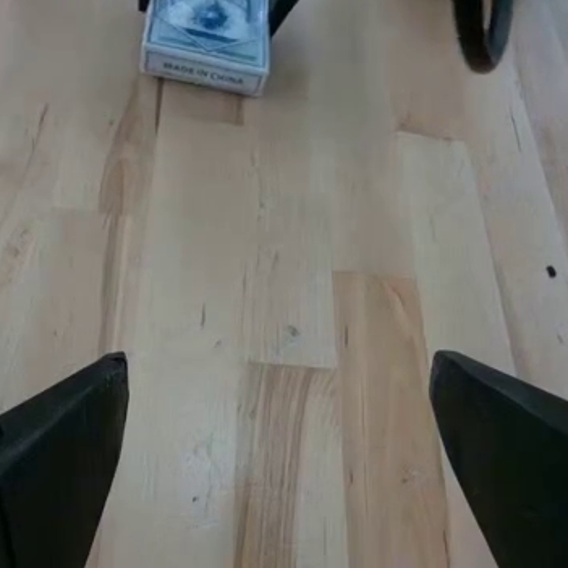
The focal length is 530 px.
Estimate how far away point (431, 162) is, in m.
0.289
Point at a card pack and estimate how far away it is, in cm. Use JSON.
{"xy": [206, 33], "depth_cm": 27.1}
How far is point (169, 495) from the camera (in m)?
0.193
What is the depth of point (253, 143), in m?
0.272
